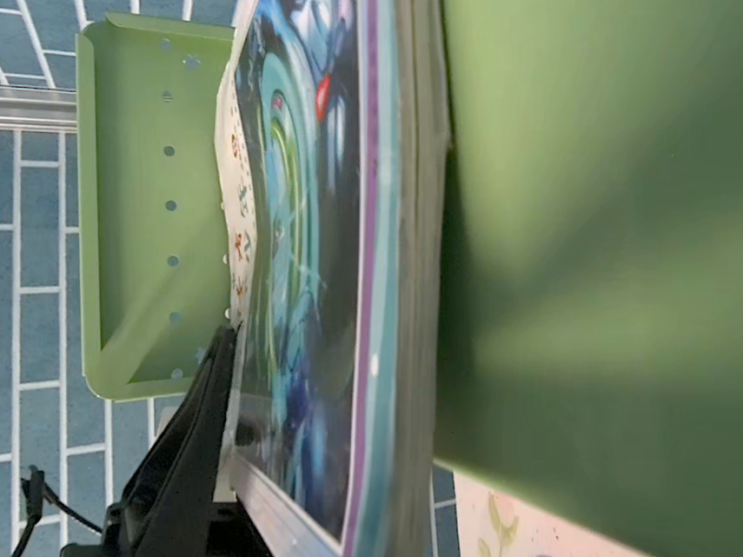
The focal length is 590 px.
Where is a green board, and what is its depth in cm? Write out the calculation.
Pixel: (149, 65)
Endpoints: (154, 18), (154, 394)
Span in the image = 394 − 18 = 376 px
Actual span ≈ 20.1 cm
Depth = focal length × actual span / span in the image = 590 × 20.1 / 376 = 31.5 cm
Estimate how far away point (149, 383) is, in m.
0.317
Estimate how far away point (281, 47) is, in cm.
16.2
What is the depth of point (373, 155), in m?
0.092
